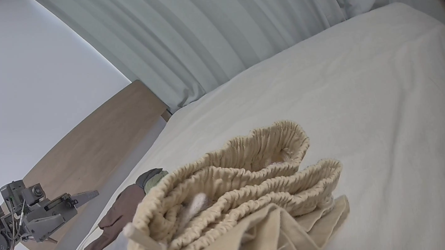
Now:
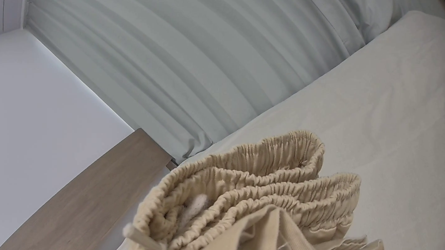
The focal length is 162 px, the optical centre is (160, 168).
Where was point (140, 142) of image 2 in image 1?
[138, 92]
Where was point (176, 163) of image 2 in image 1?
[171, 114]
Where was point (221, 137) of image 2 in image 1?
[212, 88]
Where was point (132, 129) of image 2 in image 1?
[129, 81]
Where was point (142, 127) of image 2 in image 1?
[140, 78]
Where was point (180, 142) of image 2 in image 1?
[176, 92]
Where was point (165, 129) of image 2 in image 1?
[162, 79]
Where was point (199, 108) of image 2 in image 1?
[194, 60]
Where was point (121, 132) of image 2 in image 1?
[119, 82]
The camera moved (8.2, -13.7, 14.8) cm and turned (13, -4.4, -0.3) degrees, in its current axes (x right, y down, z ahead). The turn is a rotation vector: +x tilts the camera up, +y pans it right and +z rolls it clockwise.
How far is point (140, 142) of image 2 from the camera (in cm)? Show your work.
Same point in image 1: (138, 92)
Lens distortion: too large to triangulate
Depth: about 131.5 cm
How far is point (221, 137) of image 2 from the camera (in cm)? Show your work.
Same point in image 1: (212, 88)
Lens distortion: too large to triangulate
Depth: about 106.5 cm
